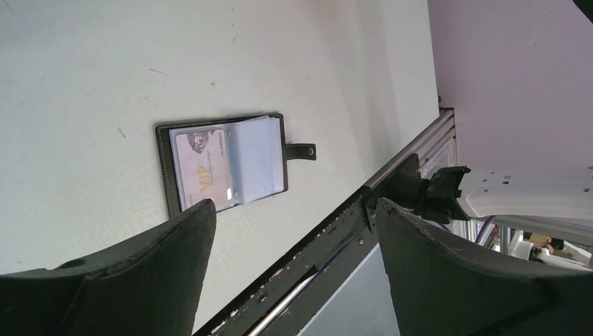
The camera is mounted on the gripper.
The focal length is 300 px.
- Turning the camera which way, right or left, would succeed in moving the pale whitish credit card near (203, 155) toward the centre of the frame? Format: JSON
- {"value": "left"}
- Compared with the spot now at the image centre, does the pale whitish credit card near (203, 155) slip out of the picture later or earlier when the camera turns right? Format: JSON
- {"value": "earlier"}
